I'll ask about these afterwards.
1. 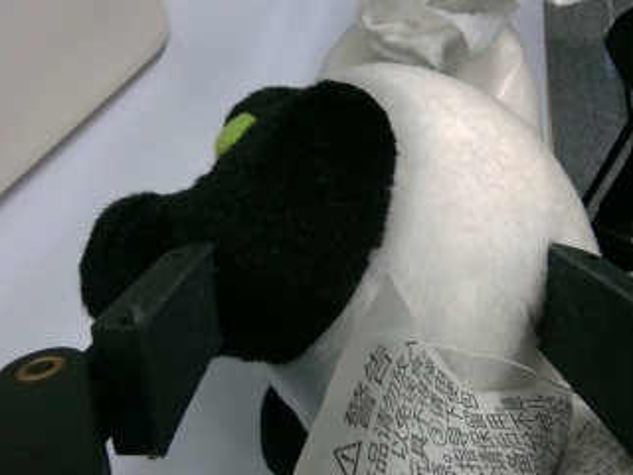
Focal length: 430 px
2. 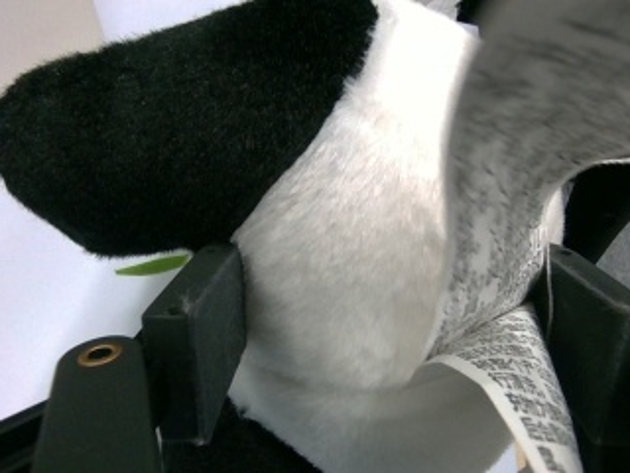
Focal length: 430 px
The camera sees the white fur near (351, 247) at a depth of 0.091 m.
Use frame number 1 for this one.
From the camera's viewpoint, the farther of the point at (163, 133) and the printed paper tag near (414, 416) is the point at (163, 133).
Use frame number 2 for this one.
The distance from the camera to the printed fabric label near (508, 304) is 0.089 m.
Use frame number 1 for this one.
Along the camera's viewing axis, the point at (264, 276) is 0.094 m out.
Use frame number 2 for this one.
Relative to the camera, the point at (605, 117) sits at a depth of 0.064 m.
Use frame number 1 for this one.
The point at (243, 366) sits 0.227 m from the camera.
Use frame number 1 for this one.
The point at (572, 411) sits 0.094 m from the camera.
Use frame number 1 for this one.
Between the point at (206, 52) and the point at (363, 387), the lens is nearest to the point at (363, 387).
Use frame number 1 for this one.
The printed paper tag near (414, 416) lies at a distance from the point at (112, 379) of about 0.055 m.
